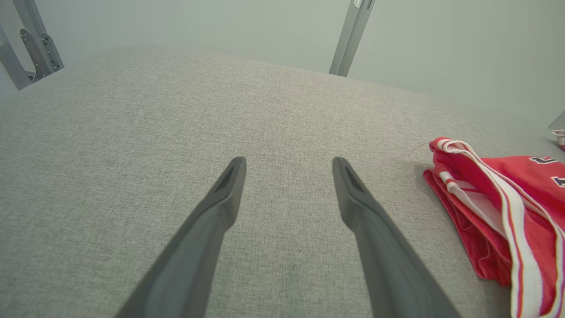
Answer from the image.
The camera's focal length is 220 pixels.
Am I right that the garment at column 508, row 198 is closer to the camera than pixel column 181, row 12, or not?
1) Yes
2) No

1

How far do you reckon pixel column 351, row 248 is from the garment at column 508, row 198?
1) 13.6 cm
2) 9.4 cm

1

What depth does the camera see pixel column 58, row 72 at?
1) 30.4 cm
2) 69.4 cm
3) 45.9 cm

1

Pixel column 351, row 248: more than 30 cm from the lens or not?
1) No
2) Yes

1

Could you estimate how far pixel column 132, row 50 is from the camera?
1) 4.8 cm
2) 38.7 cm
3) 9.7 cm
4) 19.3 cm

2

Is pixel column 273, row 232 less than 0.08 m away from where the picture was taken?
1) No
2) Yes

1

